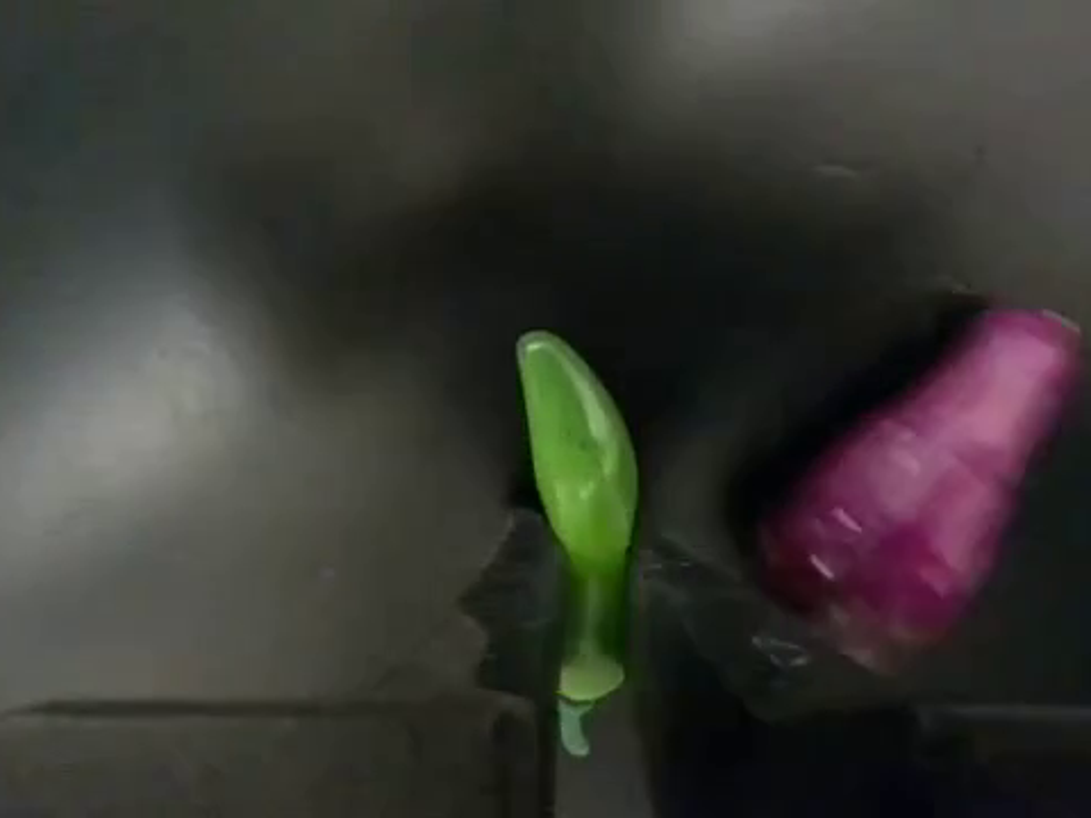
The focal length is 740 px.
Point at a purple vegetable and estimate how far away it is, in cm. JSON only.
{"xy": [919, 491], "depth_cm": 9.0}
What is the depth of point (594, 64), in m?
0.091
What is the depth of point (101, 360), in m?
0.111
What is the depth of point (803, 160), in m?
0.096
